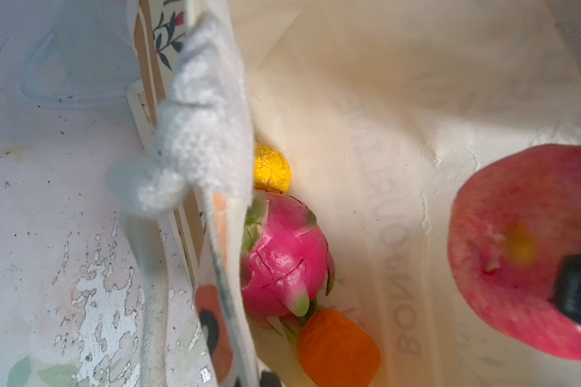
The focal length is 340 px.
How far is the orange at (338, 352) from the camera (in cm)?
23.6
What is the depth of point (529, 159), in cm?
10.9
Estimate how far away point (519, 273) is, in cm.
9.8
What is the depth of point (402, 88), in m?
0.249
